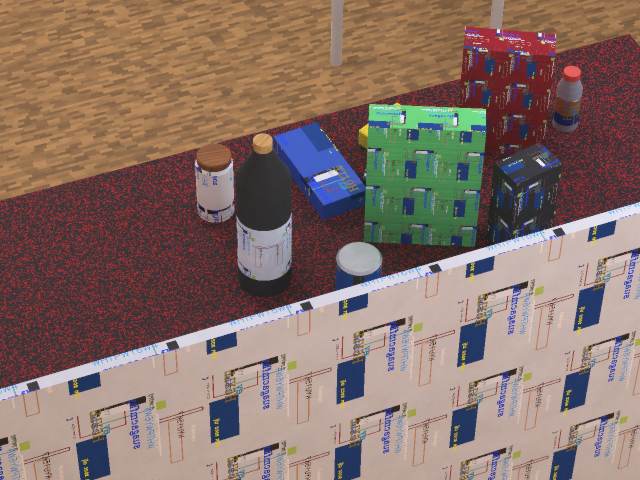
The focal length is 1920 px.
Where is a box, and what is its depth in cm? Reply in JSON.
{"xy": [424, 174], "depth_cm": 312.4}
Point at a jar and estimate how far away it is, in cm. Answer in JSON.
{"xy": [214, 183], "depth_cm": 319.8}
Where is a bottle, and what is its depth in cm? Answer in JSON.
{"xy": [568, 100], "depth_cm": 338.8}
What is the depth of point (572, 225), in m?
2.806
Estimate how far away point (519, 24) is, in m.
4.825
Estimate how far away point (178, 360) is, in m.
2.649
